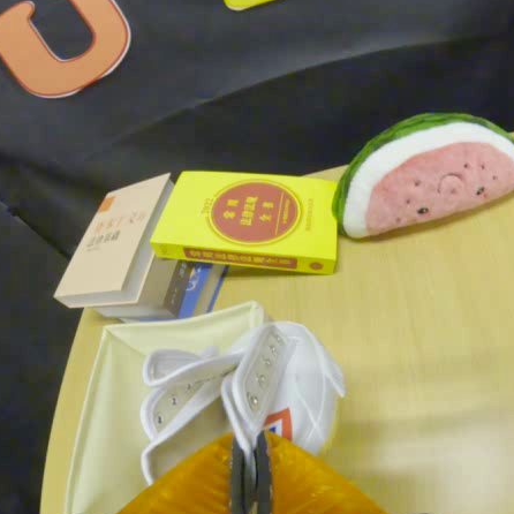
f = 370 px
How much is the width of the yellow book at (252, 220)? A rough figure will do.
Around 263 millimeters

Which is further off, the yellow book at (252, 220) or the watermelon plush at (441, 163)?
The yellow book

